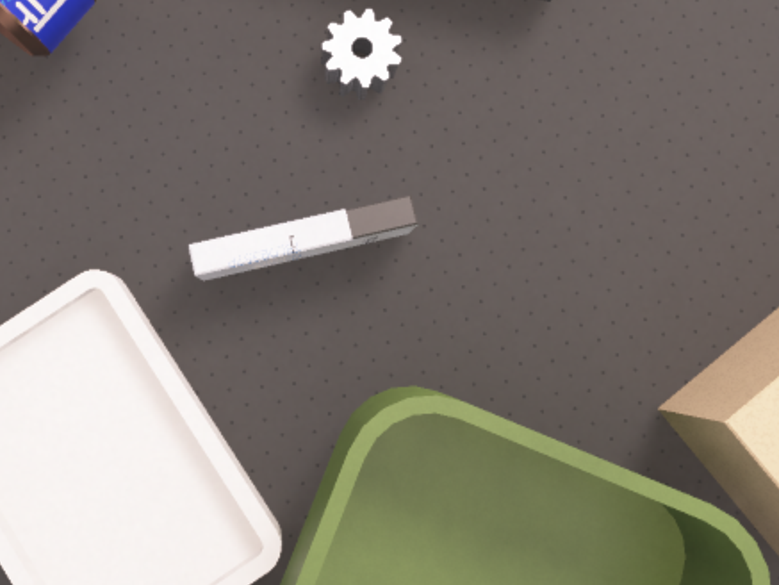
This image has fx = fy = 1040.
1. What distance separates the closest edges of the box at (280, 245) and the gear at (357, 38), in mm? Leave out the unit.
45
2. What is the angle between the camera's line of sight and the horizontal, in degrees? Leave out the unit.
84
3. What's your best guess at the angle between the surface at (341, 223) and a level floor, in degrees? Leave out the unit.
0
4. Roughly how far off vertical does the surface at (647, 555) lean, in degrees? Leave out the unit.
90
